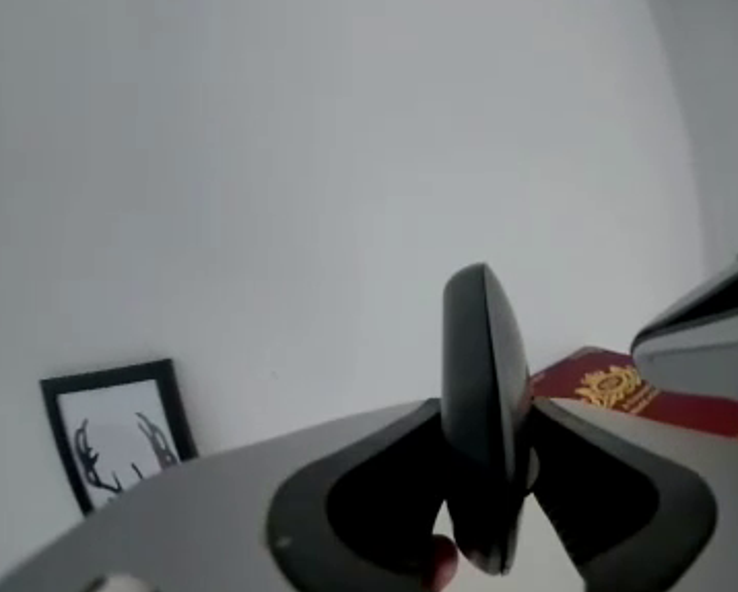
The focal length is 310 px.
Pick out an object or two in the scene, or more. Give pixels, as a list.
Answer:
- computer mouse (481, 382)

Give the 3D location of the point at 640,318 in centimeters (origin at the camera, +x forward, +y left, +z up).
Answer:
(45.3, -51.1, -6.5)

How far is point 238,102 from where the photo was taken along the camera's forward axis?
0.967 ft

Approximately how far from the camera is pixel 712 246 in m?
0.542

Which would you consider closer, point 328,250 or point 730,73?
point 328,250

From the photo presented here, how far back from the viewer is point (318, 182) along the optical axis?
0.321m

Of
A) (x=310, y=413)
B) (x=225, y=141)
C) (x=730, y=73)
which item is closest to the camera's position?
(x=225, y=141)

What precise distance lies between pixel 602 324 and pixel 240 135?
577 mm

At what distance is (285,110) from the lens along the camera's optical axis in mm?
305

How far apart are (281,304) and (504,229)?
0.278 meters

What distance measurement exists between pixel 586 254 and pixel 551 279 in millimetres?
91

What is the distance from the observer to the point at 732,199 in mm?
525

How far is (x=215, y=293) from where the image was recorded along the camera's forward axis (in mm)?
312

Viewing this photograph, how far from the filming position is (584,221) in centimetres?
40.2

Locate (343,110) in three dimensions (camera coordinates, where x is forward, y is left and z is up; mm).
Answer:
(316, 39, 199)

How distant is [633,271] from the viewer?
441 millimetres

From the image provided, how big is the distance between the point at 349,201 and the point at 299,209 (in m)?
0.051
